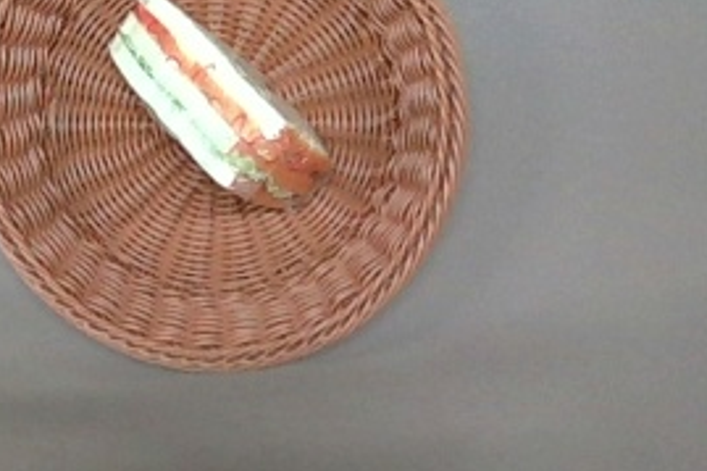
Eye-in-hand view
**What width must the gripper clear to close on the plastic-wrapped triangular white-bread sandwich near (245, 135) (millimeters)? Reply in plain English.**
The breadth of the plastic-wrapped triangular white-bread sandwich near (245, 135) is about 54 mm.

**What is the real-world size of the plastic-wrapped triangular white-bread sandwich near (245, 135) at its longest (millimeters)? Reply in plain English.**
Along its longest axis, the plastic-wrapped triangular white-bread sandwich near (245, 135) measures 143 mm.

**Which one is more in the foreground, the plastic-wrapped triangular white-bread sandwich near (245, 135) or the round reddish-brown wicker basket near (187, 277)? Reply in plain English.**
In the comparison between the plastic-wrapped triangular white-bread sandwich near (245, 135) and the round reddish-brown wicker basket near (187, 277), the closer to the camera is the plastic-wrapped triangular white-bread sandwich.

